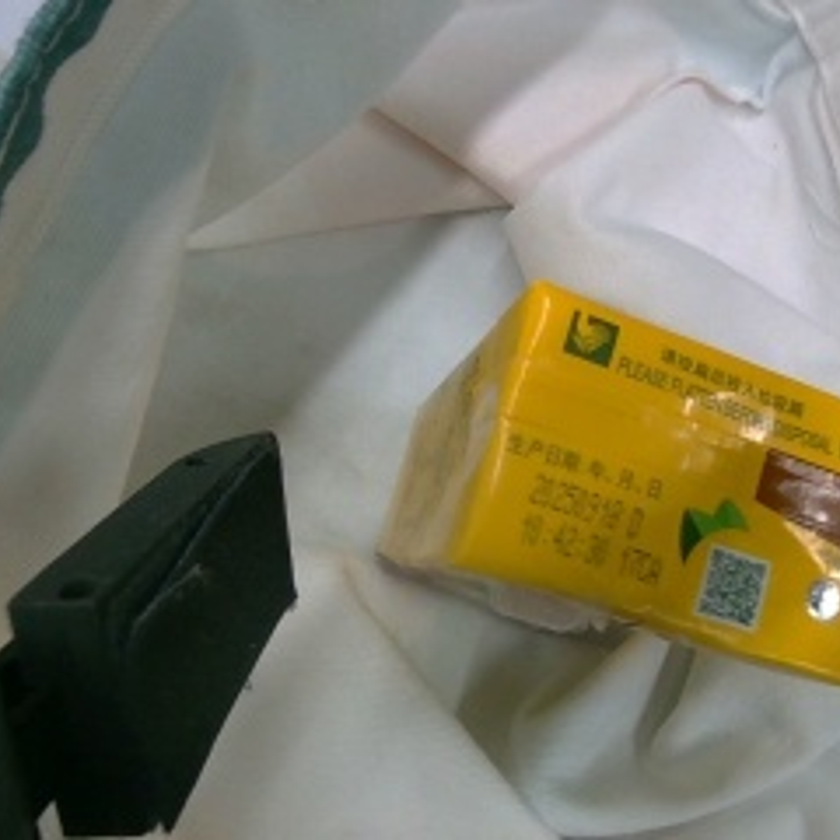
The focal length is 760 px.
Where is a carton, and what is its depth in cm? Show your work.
Pixel: (656, 505)
Edge pixels: (623, 618), (699, 345)
Span in the image = sqrt((699 - 623)^2 + (618 - 345)^2) = 283 px
Real span ≈ 4.0 cm
Depth = focal length * real span / span in the image = 760 * 4.0 / 283 = 10.7 cm
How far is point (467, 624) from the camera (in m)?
0.191
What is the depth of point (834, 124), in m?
0.228
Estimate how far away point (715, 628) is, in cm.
10.2
